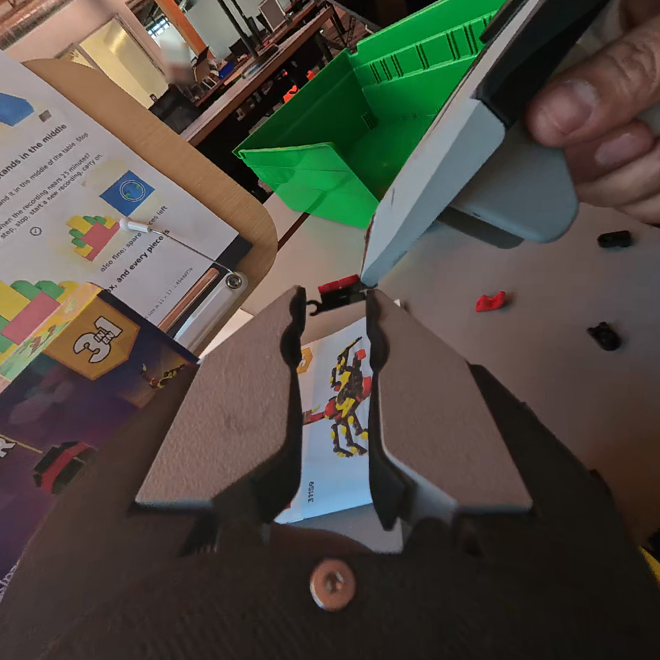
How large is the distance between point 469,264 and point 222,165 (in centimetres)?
184.5

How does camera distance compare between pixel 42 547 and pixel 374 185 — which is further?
pixel 374 185

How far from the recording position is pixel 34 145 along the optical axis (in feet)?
0.89

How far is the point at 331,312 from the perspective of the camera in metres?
0.31

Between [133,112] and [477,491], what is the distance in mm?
361

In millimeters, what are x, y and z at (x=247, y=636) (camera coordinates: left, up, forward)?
(10, -37, 46)

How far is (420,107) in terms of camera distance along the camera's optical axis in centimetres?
45.4

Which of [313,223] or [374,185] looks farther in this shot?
[313,223]

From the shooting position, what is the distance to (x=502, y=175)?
12.0cm

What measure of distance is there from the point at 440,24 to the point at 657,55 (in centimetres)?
34.6

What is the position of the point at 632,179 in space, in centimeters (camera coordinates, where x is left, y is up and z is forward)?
(-11.2, 5.6, 13.3)

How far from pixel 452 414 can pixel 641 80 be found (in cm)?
10.9

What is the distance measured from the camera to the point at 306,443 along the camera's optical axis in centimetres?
23.2

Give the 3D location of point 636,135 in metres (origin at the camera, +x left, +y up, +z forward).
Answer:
(-0.104, 0.066, 0.123)

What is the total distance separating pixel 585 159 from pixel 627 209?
3.4cm

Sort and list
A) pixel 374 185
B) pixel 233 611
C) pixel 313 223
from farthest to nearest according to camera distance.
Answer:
pixel 313 223 > pixel 374 185 > pixel 233 611

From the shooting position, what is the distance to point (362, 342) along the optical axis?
0.26 metres

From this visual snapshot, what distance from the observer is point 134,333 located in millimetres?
195

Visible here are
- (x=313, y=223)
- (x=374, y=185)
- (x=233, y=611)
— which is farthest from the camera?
(x=313, y=223)

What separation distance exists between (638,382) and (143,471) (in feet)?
0.60

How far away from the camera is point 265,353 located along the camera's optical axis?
9.8 centimetres

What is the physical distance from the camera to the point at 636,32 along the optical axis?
10.1cm
